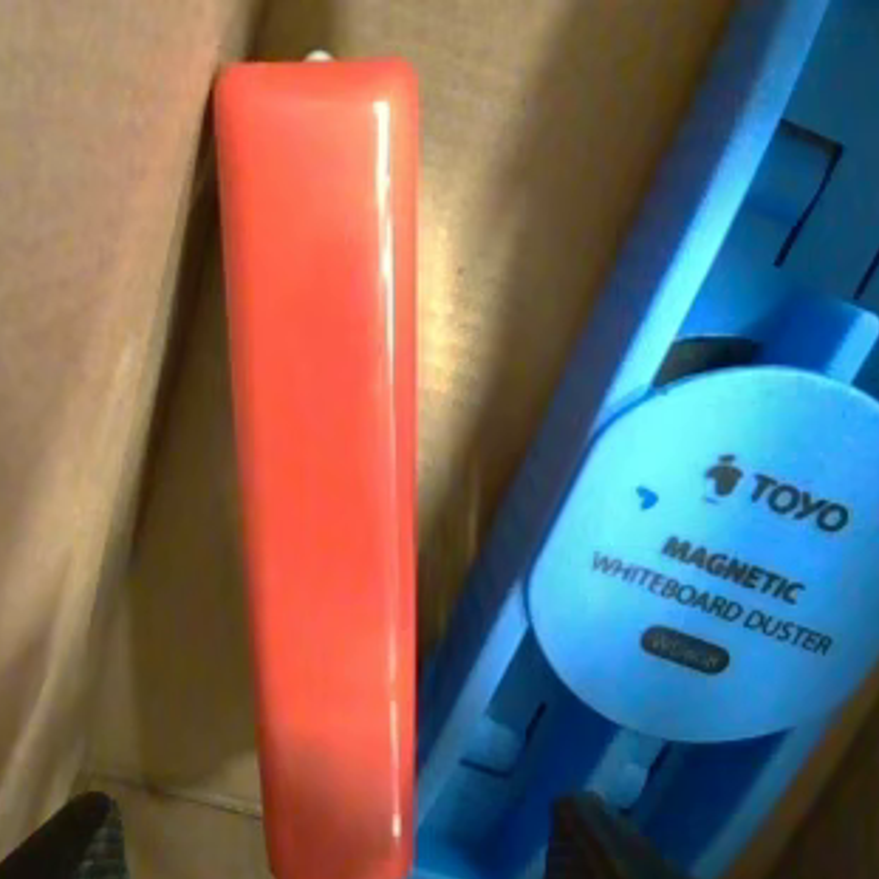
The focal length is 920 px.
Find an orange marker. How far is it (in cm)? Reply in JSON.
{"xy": [317, 117], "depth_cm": 9.4}
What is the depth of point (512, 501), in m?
0.139
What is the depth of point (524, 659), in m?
0.144
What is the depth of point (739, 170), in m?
0.105
